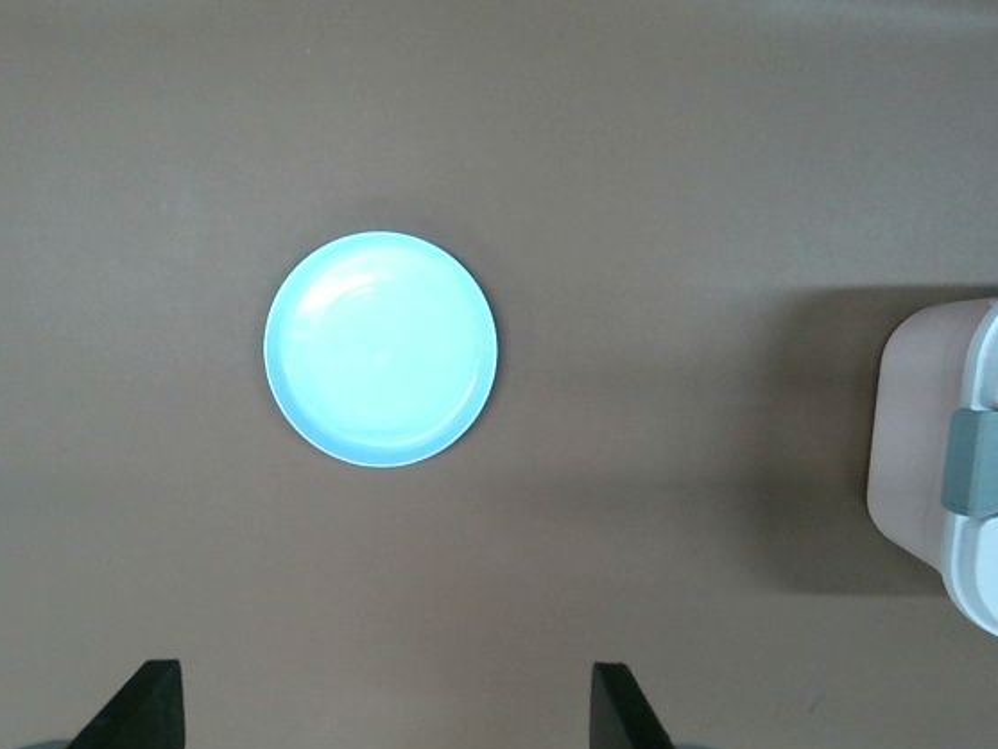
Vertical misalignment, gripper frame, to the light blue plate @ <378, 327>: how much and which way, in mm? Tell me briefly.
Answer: Looks like 116 mm up.
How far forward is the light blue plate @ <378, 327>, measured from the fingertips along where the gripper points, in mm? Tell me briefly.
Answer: About 404 mm along the axis.
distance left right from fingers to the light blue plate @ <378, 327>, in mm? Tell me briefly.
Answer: That's 32 mm left.
